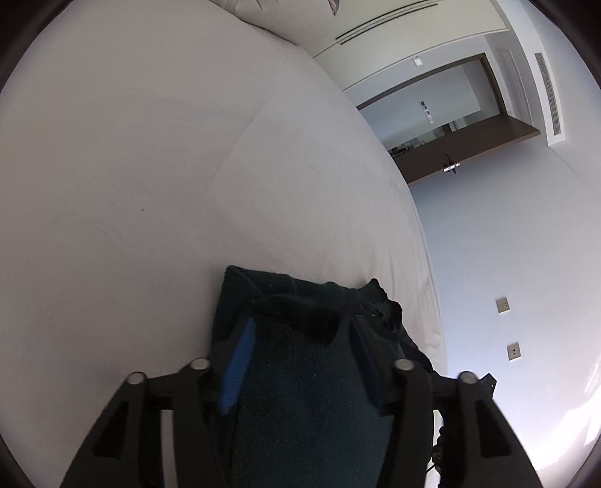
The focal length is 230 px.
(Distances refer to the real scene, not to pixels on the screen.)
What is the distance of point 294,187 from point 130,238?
0.621ft

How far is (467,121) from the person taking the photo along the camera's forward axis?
8.169 ft

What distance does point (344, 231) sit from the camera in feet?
1.05

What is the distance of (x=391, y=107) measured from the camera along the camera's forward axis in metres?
2.48

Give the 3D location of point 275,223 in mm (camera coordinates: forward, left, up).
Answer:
(212, 20, 34)

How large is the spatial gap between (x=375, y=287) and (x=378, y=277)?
0.06 m

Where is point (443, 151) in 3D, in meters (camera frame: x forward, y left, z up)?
(1.806, -1.470, 1.101)

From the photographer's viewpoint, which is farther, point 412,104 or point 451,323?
point 412,104

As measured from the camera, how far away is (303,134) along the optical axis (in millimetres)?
335

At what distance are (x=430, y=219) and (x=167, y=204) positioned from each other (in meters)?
2.07

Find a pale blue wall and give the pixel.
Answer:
[507,244]

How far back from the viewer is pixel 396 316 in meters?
0.33

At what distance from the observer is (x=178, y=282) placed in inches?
4.87

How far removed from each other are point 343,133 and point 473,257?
1491 millimetres

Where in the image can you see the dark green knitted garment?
(301, 375)

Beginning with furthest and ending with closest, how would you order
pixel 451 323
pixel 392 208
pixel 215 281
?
pixel 451 323 → pixel 392 208 → pixel 215 281

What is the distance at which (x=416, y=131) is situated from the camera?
281.5cm

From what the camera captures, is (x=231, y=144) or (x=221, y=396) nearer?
(x=221, y=396)

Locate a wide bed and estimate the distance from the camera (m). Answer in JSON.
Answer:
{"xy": [158, 180], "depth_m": 0.130}

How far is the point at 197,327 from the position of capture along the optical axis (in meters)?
0.12
